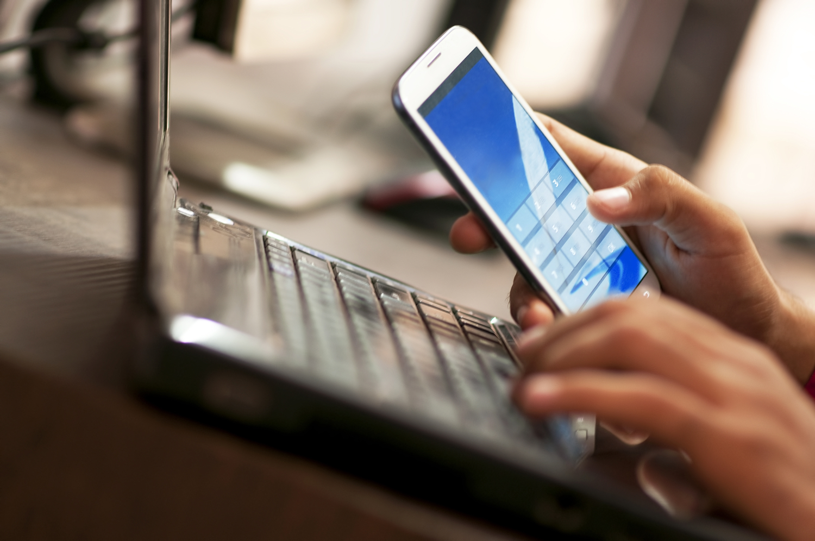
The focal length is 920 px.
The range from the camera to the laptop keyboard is 397 millimeters.
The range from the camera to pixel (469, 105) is 519 millimeters.
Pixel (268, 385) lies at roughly 326 millimeters from the camera.
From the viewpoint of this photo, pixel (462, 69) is 527 millimeters away.
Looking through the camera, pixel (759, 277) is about 585 millimeters away.
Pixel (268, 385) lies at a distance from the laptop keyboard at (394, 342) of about 84 millimeters.
